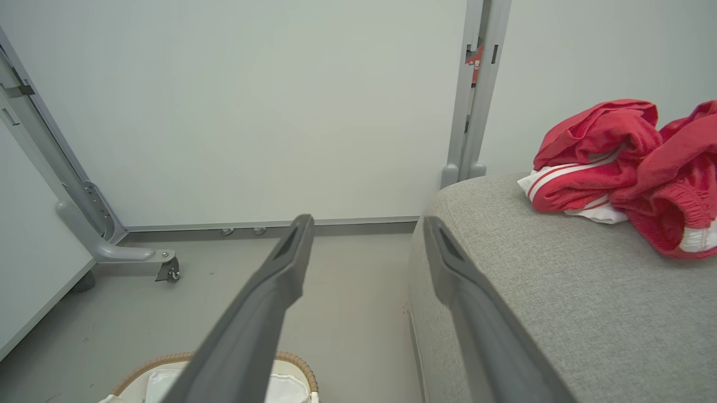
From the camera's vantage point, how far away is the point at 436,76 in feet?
1.980

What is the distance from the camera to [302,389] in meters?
0.426

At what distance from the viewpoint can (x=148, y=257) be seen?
2.478 ft

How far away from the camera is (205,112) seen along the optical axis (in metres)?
0.655

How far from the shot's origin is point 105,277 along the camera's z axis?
2.654 ft

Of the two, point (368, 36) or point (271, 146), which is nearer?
point (368, 36)

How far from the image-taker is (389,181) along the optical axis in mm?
758

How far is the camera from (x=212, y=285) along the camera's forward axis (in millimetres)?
769

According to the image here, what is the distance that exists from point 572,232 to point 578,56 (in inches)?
20.60

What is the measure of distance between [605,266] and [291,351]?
573 millimetres

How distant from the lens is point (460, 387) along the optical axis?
256 mm

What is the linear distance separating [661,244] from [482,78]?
0.499 metres

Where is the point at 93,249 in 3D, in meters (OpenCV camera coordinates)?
(-0.732, 0.079, 0.724)

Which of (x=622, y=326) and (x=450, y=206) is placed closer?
(x=622, y=326)

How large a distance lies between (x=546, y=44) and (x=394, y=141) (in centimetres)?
37.6

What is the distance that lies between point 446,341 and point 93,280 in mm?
1010

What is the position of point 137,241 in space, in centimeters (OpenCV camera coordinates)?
(-78.3, 7.1, 94.7)

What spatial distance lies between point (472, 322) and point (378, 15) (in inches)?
25.43

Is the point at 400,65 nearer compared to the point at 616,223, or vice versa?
the point at 616,223

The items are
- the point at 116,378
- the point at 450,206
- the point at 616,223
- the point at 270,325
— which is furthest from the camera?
the point at 116,378

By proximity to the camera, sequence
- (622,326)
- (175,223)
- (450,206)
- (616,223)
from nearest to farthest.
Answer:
(622,326), (616,223), (450,206), (175,223)

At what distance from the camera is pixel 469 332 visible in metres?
0.068

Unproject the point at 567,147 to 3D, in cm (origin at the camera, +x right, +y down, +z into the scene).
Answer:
(23.4, -8.3, 29.9)
